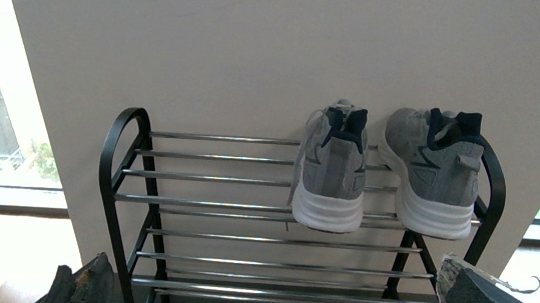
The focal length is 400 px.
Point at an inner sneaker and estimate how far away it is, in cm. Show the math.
Location: (332, 174)
Opposite edges: (324, 231), (334, 107)
Size in pixels = sqrt((334 - 324)^2 + (231 - 107)^2) = 124 px
Actual size ≈ 14.6 cm
Distance from the camera = focal length * actual size / size in pixels = 400 * 14.6 / 124 = 47.1 cm
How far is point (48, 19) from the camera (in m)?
0.58
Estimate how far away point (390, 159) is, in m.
0.54
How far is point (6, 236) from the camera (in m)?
1.17
